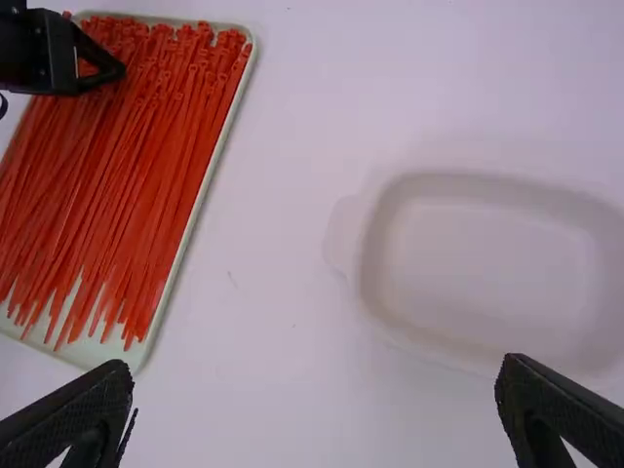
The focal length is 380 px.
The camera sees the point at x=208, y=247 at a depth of 359mm.
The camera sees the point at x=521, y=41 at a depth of 340mm.
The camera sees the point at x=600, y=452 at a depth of 63mm.
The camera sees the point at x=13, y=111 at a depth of 454mm.
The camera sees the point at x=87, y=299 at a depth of 371mm.
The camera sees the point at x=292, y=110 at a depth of 374mm.
